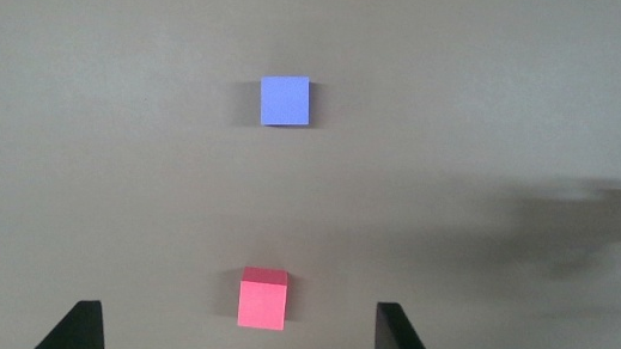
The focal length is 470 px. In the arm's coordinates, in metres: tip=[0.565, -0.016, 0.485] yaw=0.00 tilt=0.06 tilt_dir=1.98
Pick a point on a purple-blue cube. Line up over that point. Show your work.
Purple-blue cube: pixel (284, 92)
Spot straight below the gripper: (270, 187)
Error right in the picture ≈ 0.021 m
Error up in the picture ≈ 0.127 m
Picture right, in the arm's axes = (cos(yaw), sin(yaw)) = (cos(0.00), sin(0.00)) = (1.000, 0.000)
Picture up, in the arm's axes = (-sin(yaw), cos(yaw)) = (0.000, 1.000)
Move = error right · picture right + error up · picture up = 0.021 · (1.000, 0.000) + 0.127 · (0.000, 1.000) = (0.021, 0.127) m
Goal = tip + move = (0.565, -0.016) + (0.021, 0.127) = (0.586, 0.111) m
Length of the move = √(0.021² + 0.127²) = 0.129 m
Lined up to begin with (within 0.02 m)? 0.129 ≥ 0.02, so no
